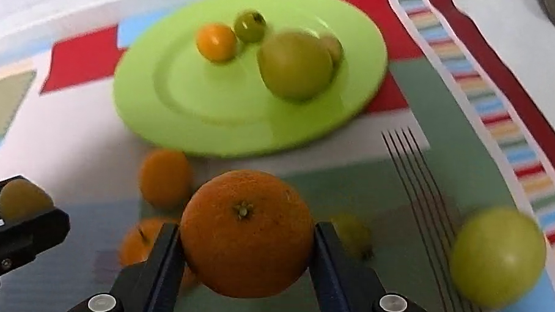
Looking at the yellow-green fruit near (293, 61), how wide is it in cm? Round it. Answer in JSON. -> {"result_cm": 5}
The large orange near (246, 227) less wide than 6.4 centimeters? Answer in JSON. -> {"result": true}
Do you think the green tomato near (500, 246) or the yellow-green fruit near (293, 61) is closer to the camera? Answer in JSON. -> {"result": "green tomato"}
